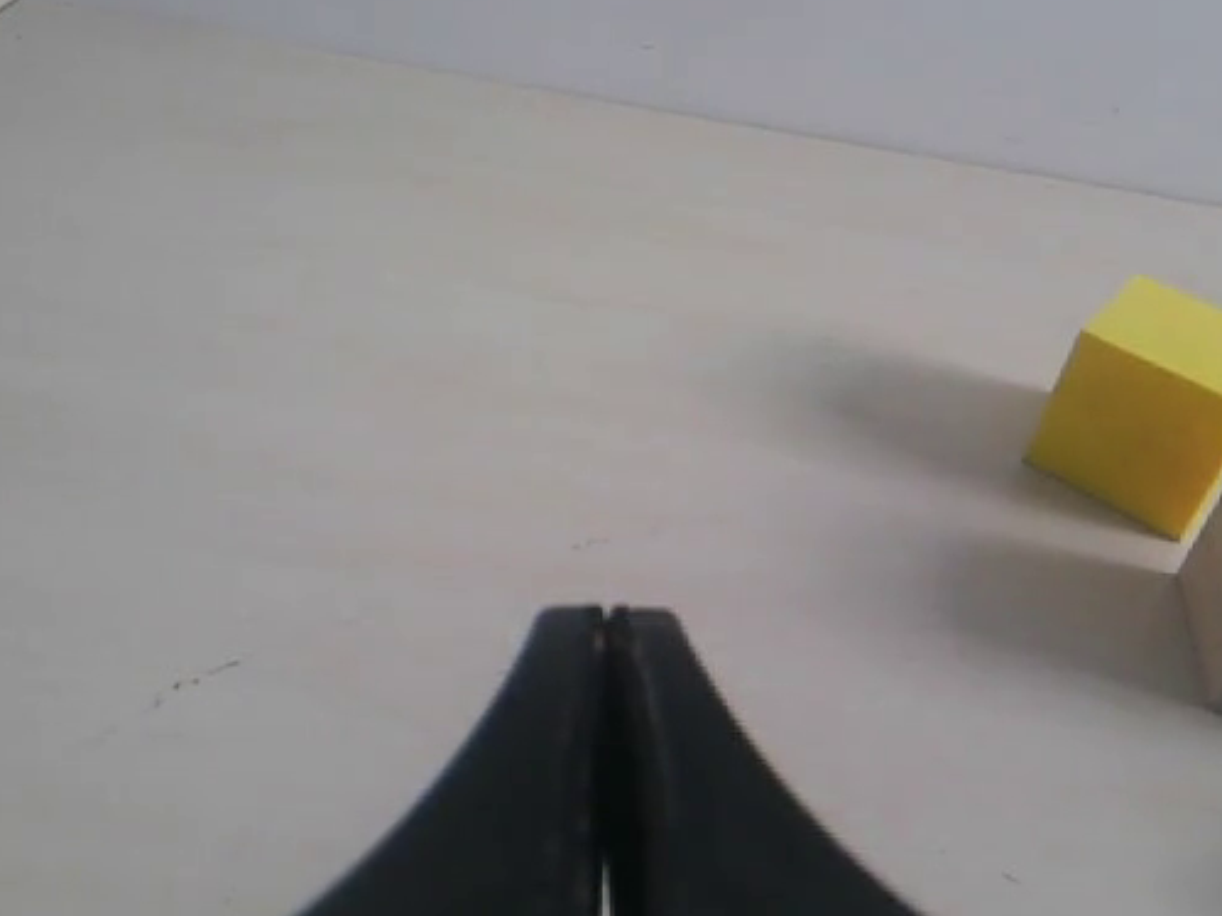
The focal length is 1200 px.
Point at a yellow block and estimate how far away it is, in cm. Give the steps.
Location: (1166, 380)
Opposite edges: (1103, 499), (1207, 304)
Size in pixels = √((1207 - 1103)² + (499 - 304)²) = 221 px
True size ≈ 8.0 cm
Depth = focal length × true size / size in pixels = 1200 × 8.0 / 221 = 43.4 cm
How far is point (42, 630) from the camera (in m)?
0.326
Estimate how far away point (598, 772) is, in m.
0.092
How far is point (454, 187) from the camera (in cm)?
56.0
